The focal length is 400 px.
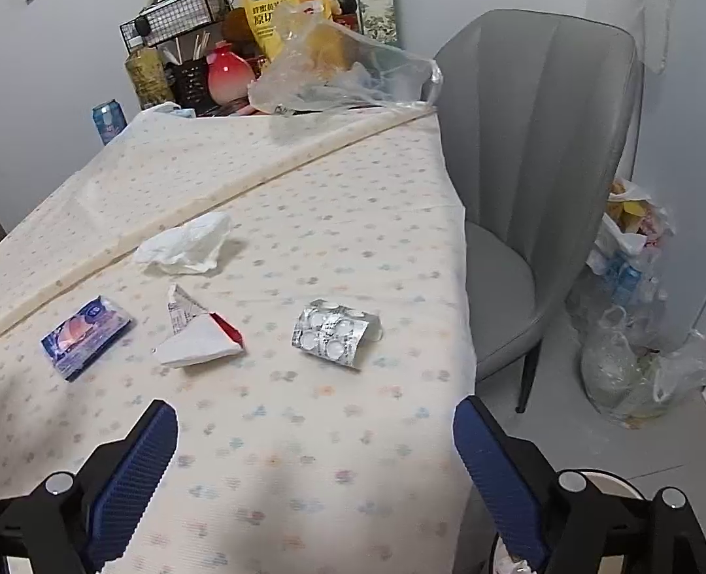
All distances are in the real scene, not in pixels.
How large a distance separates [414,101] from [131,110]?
0.990m

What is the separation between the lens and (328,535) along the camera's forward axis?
16.0cm

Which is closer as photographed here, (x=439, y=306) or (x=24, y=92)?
(x=439, y=306)

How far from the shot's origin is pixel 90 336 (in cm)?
25.2

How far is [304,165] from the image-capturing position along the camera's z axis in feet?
1.505

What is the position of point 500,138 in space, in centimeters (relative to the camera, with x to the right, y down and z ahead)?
(29.3, -28.9, 71.3)

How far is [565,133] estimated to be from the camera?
1.837 ft

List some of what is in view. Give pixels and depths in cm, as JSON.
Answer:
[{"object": "white tissue", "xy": [185, 243], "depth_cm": 30.7}, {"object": "pill sheet", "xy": [333, 332], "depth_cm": 22.3}, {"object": "blue pack", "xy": [85, 328], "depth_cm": 26.1}]

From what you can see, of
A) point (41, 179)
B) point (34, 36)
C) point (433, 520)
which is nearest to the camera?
point (433, 520)

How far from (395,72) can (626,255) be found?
73.9cm

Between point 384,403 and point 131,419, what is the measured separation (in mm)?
159

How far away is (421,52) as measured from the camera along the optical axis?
35.64 inches

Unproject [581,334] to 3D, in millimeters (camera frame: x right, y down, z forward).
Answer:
(695, 139, 1071)

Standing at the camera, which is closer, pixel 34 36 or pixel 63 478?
pixel 63 478

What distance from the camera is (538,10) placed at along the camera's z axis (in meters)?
0.780

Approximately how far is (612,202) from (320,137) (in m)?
0.912

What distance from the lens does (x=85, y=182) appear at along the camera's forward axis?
1.817 feet

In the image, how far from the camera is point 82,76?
951 millimetres
